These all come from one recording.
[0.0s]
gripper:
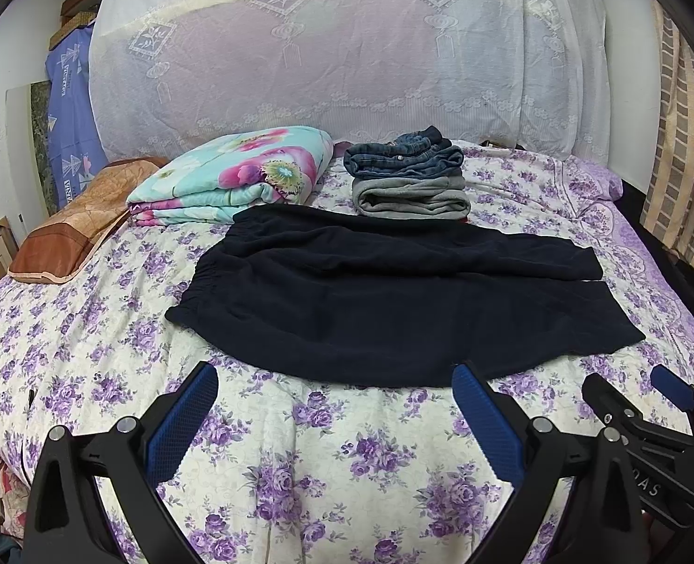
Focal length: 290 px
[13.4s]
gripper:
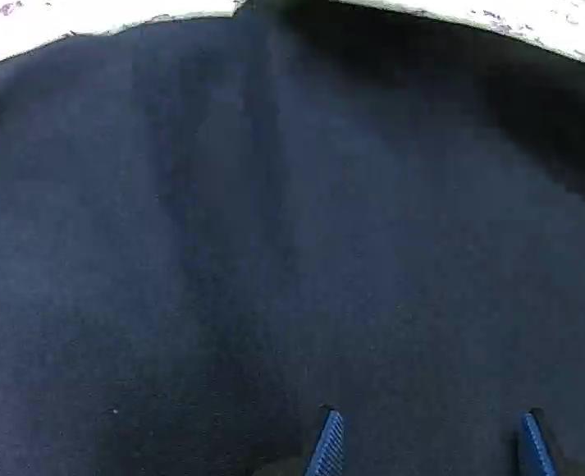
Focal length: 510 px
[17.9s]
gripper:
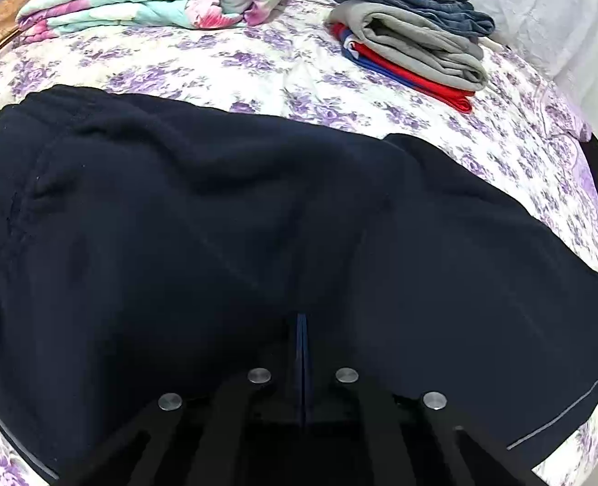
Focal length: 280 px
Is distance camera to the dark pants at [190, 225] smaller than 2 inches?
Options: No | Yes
No
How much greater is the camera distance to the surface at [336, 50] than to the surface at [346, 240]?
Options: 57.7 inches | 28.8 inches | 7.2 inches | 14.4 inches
7.2 inches
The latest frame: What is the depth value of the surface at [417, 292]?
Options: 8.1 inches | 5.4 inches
5.4 inches
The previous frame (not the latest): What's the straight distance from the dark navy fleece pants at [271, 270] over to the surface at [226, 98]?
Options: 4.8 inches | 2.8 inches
2.8 inches
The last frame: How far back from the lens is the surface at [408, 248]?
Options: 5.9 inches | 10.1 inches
5.9 inches
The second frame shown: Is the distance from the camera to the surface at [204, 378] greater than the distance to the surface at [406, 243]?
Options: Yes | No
No
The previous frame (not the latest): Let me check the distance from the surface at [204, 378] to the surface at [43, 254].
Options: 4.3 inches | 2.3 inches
2.3 inches
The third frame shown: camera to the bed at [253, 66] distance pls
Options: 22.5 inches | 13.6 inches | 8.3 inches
8.3 inches
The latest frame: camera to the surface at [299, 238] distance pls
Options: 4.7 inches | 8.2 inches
4.7 inches
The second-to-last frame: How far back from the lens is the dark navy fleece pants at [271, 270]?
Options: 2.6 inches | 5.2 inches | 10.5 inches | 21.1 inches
5.2 inches
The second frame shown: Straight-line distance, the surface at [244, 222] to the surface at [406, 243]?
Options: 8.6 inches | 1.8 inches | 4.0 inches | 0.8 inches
1.8 inches
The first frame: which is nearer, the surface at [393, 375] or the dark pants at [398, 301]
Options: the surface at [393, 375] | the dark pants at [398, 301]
the surface at [393, 375]
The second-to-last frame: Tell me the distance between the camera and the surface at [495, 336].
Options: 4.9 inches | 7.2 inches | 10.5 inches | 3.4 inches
4.9 inches
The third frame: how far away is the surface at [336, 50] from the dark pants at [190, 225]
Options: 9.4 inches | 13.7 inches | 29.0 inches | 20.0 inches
13.7 inches
